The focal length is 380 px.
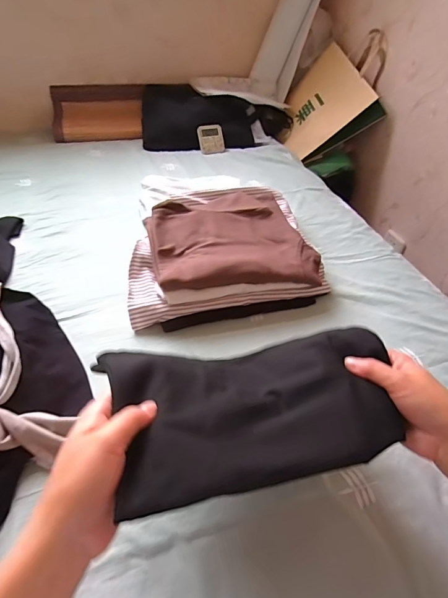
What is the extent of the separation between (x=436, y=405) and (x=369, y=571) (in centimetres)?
21.9

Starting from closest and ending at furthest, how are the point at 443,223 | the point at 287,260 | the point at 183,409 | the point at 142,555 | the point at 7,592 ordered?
the point at 7,592 → the point at 183,409 → the point at 142,555 → the point at 287,260 → the point at 443,223

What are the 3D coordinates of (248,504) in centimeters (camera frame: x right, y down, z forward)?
(2.9, 24.1, 44.0)

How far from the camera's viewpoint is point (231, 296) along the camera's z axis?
62.8 cm

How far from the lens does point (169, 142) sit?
1127 millimetres

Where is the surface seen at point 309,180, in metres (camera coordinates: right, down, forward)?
(0.237, -0.330, 1.046)

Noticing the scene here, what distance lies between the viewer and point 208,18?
1.265 meters

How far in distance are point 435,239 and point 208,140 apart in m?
0.717

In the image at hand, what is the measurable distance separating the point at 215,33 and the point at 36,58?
1.969ft

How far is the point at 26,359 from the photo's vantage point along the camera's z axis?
20.02 inches

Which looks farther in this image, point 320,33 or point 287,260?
point 320,33

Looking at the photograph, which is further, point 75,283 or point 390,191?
point 390,191

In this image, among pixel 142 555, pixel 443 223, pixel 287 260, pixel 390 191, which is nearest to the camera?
pixel 142 555

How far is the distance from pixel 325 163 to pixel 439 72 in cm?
37.1

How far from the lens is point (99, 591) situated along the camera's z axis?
369 millimetres

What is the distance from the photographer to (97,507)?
9.94 inches

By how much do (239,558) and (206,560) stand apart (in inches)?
1.47

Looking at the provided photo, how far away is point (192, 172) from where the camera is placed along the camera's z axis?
3.465 feet

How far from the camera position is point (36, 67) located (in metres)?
1.235

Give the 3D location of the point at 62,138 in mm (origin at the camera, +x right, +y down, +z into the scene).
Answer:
(-505, -499, 1174)

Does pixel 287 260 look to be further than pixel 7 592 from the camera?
Yes

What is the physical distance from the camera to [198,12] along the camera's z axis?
1.256 m
